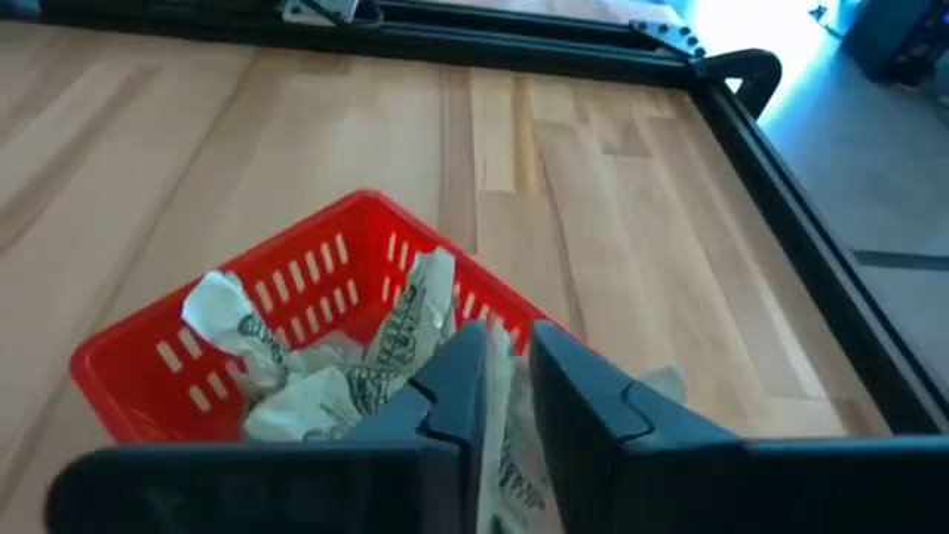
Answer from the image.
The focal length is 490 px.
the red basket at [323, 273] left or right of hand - Left
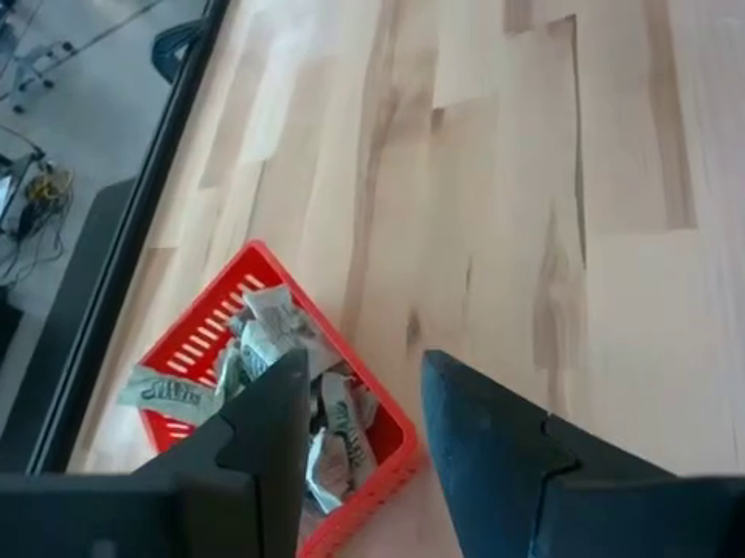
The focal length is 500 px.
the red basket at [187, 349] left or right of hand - Left
